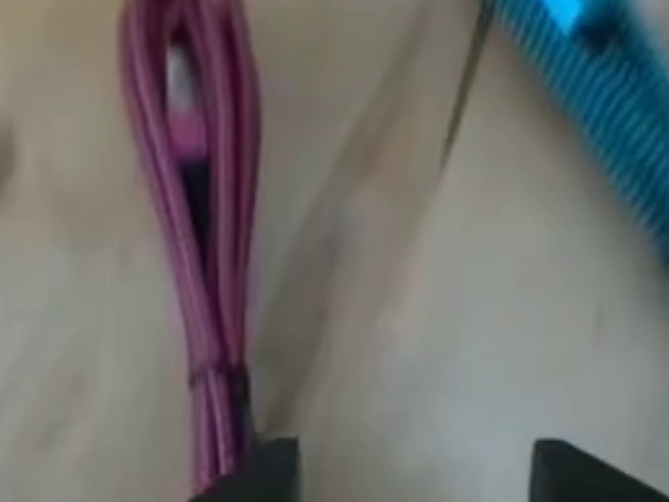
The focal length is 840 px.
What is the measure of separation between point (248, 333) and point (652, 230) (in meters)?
0.075

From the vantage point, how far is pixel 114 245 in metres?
0.149

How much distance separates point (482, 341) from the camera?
0.147 metres

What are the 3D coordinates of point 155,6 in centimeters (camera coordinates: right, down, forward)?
(-3.1, -4.2, 14.9)

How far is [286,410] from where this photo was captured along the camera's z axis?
0.469ft

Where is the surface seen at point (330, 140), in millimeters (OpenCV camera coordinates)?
(-1, -20, 154)

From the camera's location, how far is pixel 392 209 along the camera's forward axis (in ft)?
0.497

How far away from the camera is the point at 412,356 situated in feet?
0.477

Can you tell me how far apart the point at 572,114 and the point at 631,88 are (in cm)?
1.2

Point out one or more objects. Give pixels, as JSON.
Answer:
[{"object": "pink cable", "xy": [199, 217]}]

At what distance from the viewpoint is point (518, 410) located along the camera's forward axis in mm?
145

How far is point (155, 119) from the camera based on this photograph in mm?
144

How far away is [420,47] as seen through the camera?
160 mm

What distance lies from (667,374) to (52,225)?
11.3 centimetres

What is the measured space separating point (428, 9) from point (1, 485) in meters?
0.116
